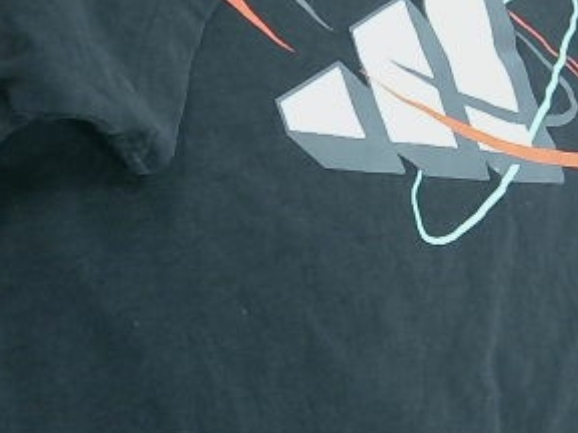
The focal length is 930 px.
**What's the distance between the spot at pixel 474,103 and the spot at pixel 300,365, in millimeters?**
Approximately 152mm.

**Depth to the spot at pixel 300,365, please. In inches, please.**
Approximately 13.9in.

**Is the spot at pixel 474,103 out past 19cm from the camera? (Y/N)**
Y.

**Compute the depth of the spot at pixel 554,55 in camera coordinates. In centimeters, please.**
Approximately 45.9cm.

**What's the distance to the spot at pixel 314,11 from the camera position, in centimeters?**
Approximately 37.5cm.

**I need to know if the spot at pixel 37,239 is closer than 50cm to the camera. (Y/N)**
Y.

